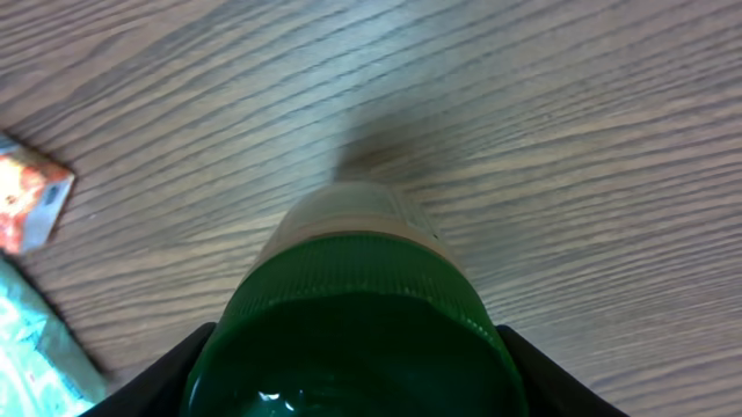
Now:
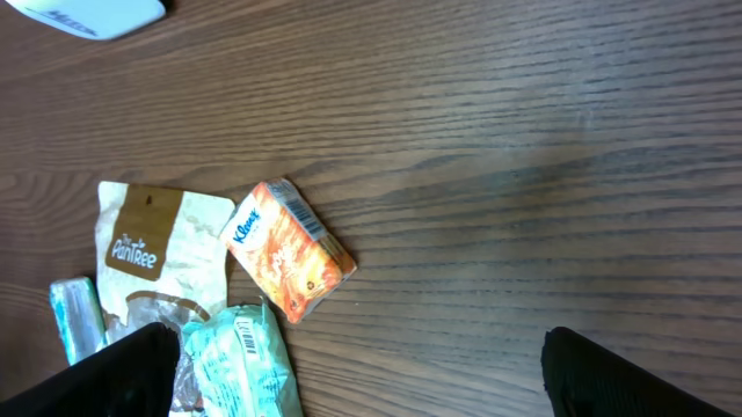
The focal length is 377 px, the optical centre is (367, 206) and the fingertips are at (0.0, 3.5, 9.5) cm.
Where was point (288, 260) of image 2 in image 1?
out of view
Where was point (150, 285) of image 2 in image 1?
out of view
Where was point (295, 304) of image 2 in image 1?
[3, 227]
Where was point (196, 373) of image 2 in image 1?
out of view
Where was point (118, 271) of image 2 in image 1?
out of view
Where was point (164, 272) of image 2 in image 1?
out of view
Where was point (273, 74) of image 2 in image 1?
out of view
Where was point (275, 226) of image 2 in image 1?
out of view
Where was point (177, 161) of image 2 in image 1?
out of view
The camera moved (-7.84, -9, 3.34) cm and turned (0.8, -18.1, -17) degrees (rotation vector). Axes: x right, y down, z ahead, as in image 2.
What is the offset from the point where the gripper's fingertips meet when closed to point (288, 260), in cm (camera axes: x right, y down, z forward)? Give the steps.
Same point in image 1: out of view, so can't triangulate
Depth ~ 21.6 cm
Right of the camera = (x - centre x) * depth / focal length = (288 - 367) * 21.6 / 377 = -4.5 cm
Down from the camera = (y - centre y) * depth / focal length = (260 - 206) * 21.6 / 377 = 3.1 cm
Offset = (right, down, depth) - fingertips = (-4.5, 3.1, 21.6) - (0.0, 3.5, 9.5) = (-4.5, -0.4, 12.1) cm
Would the fingertips close on that exact spot? no
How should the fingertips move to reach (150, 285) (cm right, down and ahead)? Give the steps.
Same point in image 1: out of view, so can't triangulate
Depth ~ 26.6 cm
Right of the camera ~ -15.5 cm
Down from the camera ~ 5.6 cm
Offset = (right, down, depth) - fingertips = (-15.5, 5.6, 26.6) - (0.0, 3.5, 9.5) = (-15.5, 2.1, 17.1) cm
Would the fingertips close on that exact spot? no
